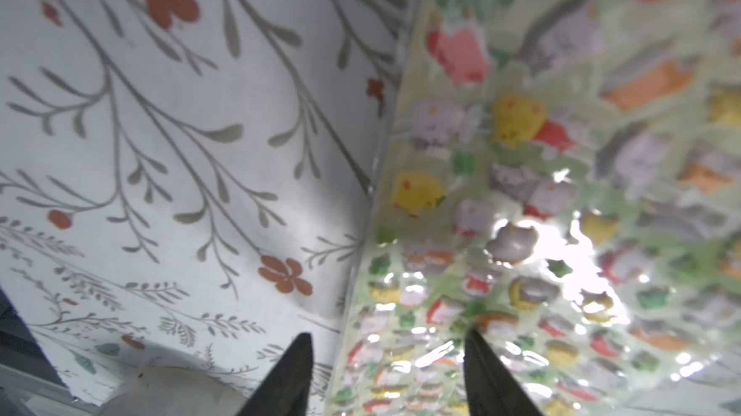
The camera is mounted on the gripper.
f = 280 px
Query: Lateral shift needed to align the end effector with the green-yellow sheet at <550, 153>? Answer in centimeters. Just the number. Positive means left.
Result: -3.2
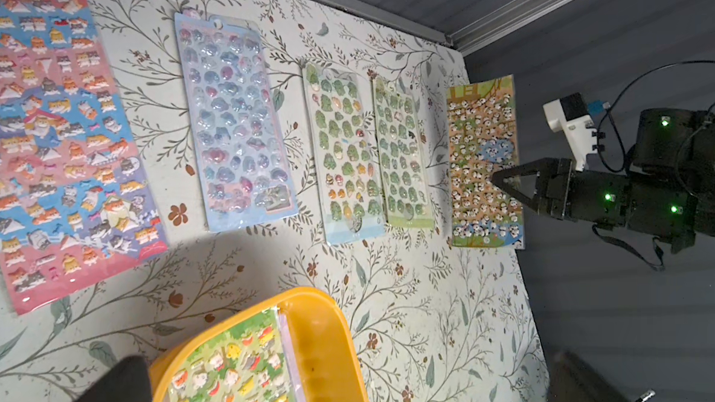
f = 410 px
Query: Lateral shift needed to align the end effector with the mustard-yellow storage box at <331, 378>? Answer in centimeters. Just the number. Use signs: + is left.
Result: 1.3
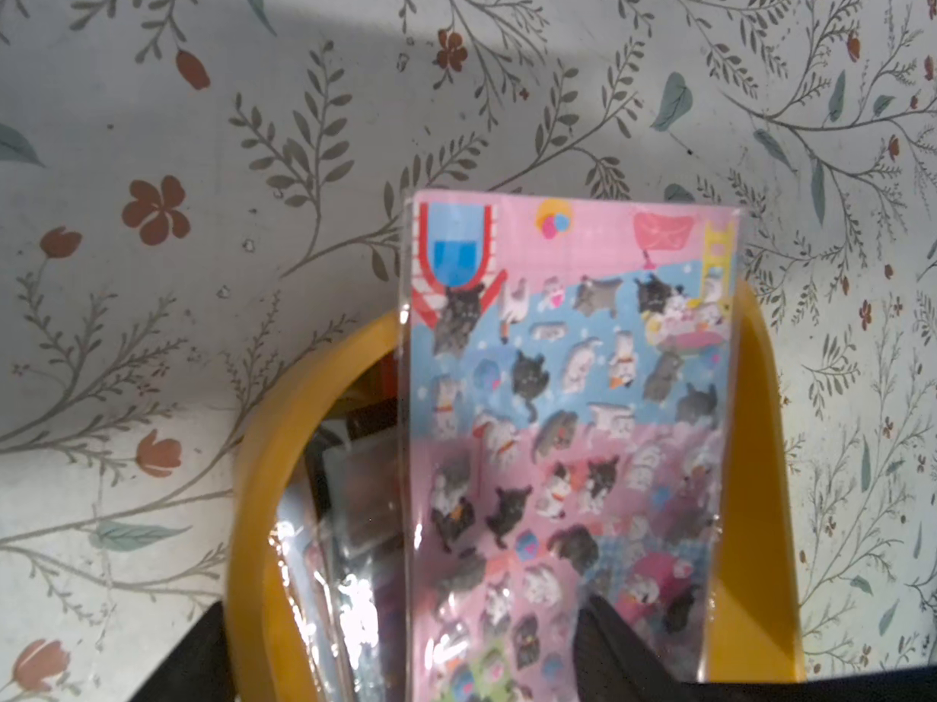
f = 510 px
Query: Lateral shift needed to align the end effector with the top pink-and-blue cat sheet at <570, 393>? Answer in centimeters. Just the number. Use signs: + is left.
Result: -3.5
